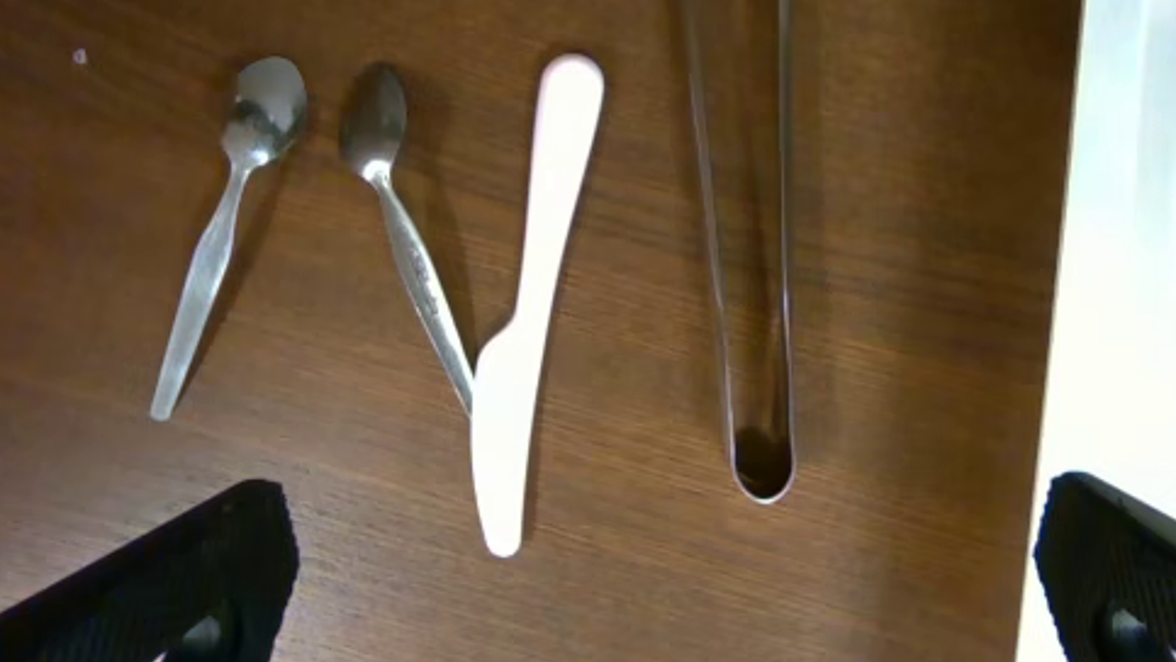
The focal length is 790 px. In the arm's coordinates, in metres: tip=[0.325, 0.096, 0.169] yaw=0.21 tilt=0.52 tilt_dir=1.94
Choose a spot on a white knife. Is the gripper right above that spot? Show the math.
White knife: at (510, 361)
Going straight down, the gripper lands at: (712, 368)
Offset right in the image ≈ -0.070 m
Offset up in the image ≈ 0.001 m
Image right, in the arm's axes = (cos(yaw), sin(yaw)) = (cos(0.21), sin(0.21)) = (0.978, 0.208)
Image up, in the arm's axes = (-sin(yaw), cos(yaw)) = (-0.208, 0.978)
Move = offset right · image right + offset up · image up = -0.070 · (0.978, 0.208) + 0.001 · (-0.208, 0.978) = (-0.069, -0.014) m
Target = tip + move = (0.325, 0.096) + (-0.069, -0.014) = (0.256, 0.082) m
Length of the move = √((-0.069)² + (-0.014)²) = 0.070 m
Lined up (within 0.02 m)? 0.070 ≥ 0.02, so no
